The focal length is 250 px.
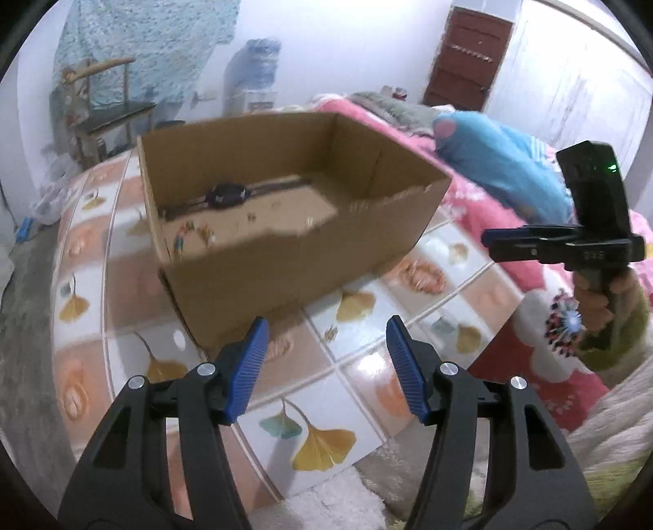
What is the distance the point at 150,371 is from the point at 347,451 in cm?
16.8

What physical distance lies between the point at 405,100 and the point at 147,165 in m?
1.36

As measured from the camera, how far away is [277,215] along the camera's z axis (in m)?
0.31

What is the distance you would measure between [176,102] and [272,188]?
1.65 metres

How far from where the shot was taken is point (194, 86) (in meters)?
1.25

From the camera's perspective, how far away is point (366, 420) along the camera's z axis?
6.64 inches

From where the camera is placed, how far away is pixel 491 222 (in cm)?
40.0

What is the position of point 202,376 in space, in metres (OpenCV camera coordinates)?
(-0.042, 0.039, 0.070)

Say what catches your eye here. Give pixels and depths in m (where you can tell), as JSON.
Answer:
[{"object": "blue plush cushion", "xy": [502, 163], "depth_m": 0.464}, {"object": "pink flowered bedcover", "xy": [543, 367]}, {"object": "black strap", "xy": [227, 195], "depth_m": 0.296}]

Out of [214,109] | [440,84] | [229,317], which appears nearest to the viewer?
[229,317]

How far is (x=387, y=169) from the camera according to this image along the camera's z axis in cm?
32.6

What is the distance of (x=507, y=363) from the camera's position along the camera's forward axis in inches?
14.39

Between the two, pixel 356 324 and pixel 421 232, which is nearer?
pixel 356 324

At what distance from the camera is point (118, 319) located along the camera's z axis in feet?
0.55

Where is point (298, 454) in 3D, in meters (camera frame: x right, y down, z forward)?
(-0.022, 0.140, 0.141)

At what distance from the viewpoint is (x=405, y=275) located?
290mm

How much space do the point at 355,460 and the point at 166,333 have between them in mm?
186

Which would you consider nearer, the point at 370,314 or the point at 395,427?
the point at 395,427
